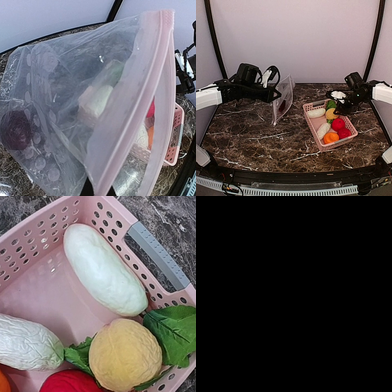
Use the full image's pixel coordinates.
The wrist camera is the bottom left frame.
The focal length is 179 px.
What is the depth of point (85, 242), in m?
0.178
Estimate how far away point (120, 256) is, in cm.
20.6
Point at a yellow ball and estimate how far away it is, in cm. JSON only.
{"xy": [125, 355], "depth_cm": 15.0}
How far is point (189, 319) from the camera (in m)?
0.171
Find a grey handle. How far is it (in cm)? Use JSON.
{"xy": [158, 254], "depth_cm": 15.6}
